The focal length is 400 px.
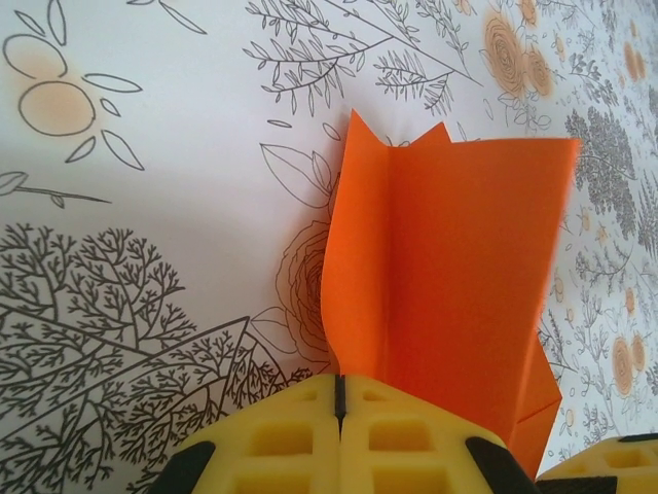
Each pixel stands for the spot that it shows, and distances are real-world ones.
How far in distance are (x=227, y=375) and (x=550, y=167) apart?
9.4 centimetres

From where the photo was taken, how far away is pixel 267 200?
0.107m

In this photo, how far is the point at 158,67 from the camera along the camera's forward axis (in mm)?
92

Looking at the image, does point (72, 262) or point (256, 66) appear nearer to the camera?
point (72, 262)

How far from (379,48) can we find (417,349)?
0.106 meters

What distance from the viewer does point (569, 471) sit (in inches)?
4.51

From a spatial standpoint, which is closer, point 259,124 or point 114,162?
point 114,162

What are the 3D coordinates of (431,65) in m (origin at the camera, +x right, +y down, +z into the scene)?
(0.041, -0.075, 0.165)

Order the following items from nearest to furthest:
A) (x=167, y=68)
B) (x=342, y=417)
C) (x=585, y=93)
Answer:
1. (x=342, y=417)
2. (x=167, y=68)
3. (x=585, y=93)

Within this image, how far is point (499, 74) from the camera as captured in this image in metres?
0.205

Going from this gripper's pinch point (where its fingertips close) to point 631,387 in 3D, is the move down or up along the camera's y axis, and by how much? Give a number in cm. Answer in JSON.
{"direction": "down", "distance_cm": 6.4}

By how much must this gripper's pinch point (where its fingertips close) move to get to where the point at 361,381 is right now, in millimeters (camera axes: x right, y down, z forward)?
(4, -6, -9)

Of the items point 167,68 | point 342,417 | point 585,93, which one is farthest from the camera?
point 585,93

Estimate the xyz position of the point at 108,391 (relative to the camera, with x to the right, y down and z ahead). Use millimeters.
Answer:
(-44, 28, 78)

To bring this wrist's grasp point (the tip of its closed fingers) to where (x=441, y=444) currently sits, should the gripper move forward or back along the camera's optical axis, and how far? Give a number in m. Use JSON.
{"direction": "back", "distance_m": 0.031}

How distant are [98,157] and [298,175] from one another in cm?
5.1

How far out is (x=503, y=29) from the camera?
21.4cm

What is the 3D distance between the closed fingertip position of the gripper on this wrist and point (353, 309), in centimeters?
2.8

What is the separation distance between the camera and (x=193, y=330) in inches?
3.56

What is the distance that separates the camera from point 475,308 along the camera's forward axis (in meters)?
0.112

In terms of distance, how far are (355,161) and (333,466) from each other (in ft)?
0.292

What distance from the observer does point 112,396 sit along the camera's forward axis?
0.079 m

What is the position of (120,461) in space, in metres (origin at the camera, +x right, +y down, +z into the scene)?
(-0.042, 0.042, 0.078)

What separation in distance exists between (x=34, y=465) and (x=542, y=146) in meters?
0.127

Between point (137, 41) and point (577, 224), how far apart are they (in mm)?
255

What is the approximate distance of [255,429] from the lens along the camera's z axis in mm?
69

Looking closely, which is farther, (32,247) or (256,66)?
(256,66)
